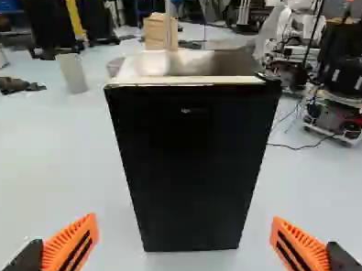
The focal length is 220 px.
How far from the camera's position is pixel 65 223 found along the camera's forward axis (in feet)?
3.77

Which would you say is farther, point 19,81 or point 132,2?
point 132,2

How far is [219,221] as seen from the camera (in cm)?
86.4

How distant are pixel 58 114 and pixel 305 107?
2.35 metres

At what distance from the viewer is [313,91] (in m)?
1.79

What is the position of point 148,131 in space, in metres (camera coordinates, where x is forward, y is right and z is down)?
(0.650, -0.091, -0.009)

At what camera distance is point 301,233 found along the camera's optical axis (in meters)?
0.14

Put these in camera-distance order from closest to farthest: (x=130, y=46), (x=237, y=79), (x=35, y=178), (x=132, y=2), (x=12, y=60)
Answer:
(x=237, y=79)
(x=35, y=178)
(x=12, y=60)
(x=130, y=46)
(x=132, y=2)

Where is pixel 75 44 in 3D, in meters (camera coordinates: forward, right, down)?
(4.466, -1.959, -1.667)

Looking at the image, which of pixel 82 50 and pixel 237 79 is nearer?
pixel 237 79

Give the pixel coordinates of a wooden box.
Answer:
[160,32]

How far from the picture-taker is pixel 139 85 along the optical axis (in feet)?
2.00

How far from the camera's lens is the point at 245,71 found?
2.302 ft

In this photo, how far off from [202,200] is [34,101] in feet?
8.53

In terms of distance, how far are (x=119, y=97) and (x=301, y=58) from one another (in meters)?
2.38

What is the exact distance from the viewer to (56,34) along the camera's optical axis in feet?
14.16

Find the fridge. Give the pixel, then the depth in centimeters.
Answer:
(193, 159), 70.0 centimeters

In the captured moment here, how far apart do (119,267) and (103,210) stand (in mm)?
384

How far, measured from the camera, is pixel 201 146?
674mm

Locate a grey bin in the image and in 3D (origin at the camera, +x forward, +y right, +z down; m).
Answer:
[72, 74], at (2.676, -1.227, -0.676)
